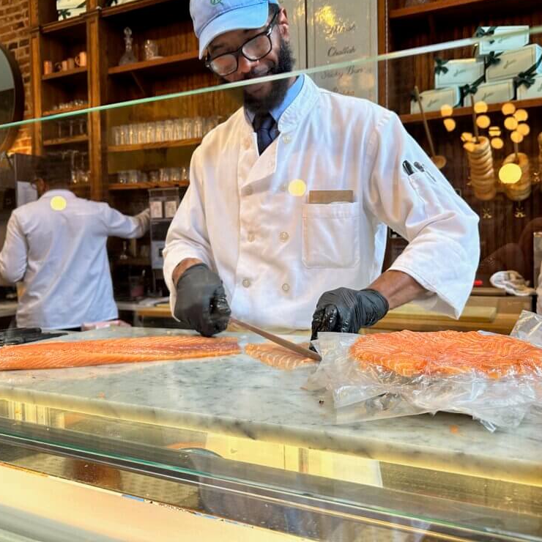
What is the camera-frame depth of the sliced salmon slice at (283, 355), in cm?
103.1
